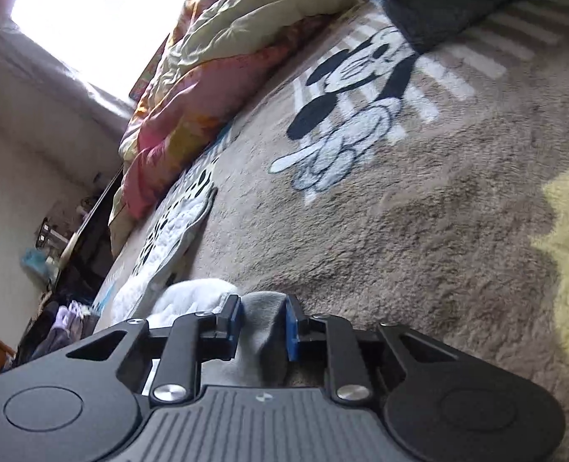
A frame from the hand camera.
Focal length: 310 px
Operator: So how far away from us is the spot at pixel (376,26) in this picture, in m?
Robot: 0.282m
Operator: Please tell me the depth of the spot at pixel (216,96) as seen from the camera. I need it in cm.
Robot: 58.3cm
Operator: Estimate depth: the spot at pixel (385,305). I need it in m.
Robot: 0.112m
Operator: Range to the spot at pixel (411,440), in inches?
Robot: 1.6in
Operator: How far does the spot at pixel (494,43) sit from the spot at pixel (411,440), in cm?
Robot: 20.1cm
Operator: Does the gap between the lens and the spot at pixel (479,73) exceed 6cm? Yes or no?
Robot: yes
